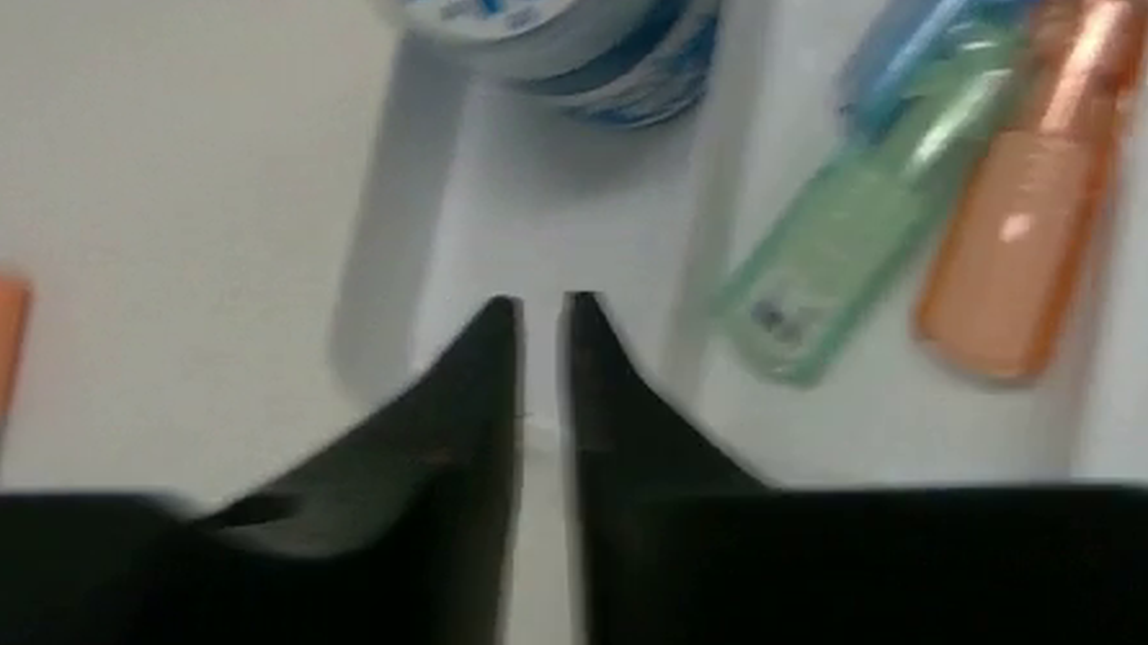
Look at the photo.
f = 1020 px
Q1. Test: the pale green highlighter at (870, 205) width greater than 5 cm?
A1. no

Q2. I'd like the distance from the camera to the pale green highlighter at (870, 205). Roughly is fine.
A2. ~21 cm

Q3. how long is the thing, the pale green highlighter at (870, 205)
Roughly is fine.
A3. ~9 cm

Q4. Please compute the straight-line distance between the orange highlighter at (997, 300) and the pale green highlighter at (870, 205). Roughly is fine.
A4. ~3 cm

